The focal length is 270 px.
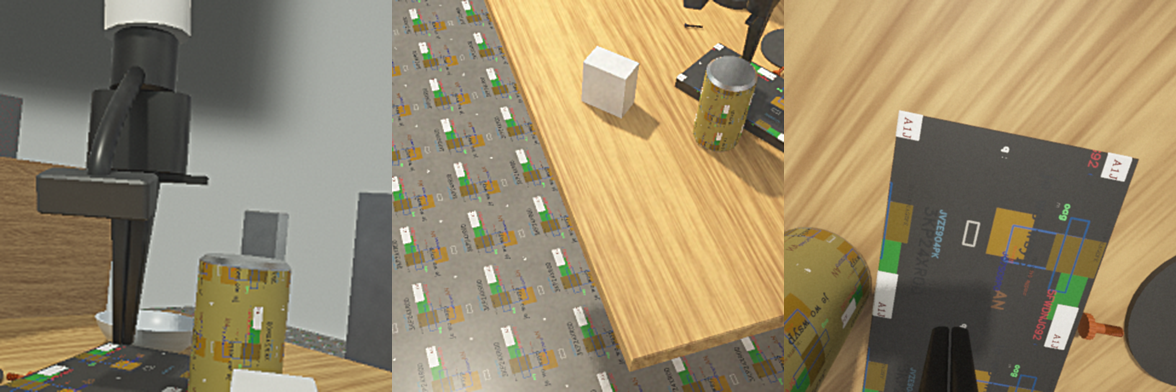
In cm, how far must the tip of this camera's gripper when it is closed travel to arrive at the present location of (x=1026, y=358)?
6.7

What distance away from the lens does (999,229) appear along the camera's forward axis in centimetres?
13.2

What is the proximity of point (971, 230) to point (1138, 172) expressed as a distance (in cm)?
9.5

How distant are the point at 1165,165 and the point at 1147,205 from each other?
0.02 m

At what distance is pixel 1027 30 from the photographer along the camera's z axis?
0.13m

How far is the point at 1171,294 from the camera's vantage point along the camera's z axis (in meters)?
0.17

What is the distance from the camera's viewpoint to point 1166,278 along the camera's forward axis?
0.533 feet

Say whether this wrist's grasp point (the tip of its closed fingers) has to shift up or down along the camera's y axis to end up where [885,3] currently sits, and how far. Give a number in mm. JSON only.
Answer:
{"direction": "up", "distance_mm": 146}

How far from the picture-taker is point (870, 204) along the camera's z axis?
0.14 m

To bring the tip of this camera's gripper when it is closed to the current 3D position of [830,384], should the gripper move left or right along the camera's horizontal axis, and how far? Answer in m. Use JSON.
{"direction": "left", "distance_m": 0.090}

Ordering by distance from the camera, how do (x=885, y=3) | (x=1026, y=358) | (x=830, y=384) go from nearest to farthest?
1. (x=885, y=3)
2. (x=1026, y=358)
3. (x=830, y=384)

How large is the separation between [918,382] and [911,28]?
0.19m

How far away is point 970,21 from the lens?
126 millimetres

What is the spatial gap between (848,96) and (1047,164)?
10.3 cm

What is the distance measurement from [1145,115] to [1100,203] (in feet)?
0.17

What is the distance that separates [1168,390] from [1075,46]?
221 mm

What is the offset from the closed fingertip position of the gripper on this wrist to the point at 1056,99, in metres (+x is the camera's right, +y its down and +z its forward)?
(0.050, -0.104, 0.031)

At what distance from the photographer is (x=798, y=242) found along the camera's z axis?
12.4 cm

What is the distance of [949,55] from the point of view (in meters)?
0.13

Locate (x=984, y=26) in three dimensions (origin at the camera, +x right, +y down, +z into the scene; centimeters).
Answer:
(0.2, -8.0, 12.7)

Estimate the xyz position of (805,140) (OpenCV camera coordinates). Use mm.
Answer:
(-92, -29, 134)

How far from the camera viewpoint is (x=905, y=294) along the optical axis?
13.7 centimetres

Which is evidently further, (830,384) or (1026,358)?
(830,384)

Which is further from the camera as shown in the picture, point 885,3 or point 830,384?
point 830,384

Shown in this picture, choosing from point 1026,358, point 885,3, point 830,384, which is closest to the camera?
point 885,3

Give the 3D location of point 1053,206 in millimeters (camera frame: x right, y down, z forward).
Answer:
(34, 5, 130)
